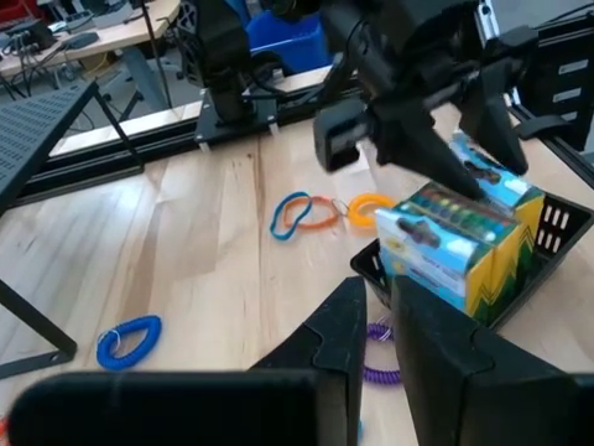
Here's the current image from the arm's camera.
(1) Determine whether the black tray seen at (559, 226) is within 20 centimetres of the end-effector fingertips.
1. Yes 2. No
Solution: 2.
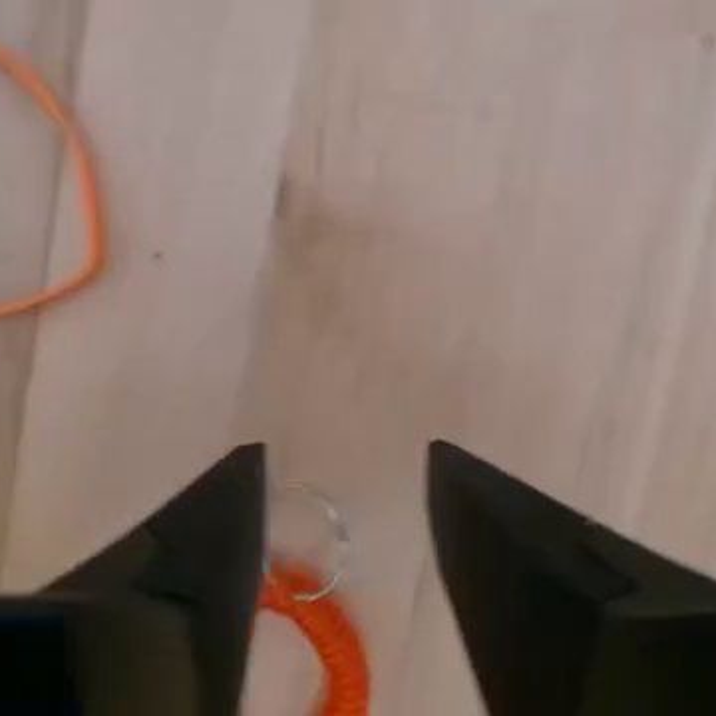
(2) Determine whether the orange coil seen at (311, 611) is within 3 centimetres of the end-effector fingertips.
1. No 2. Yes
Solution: 1.
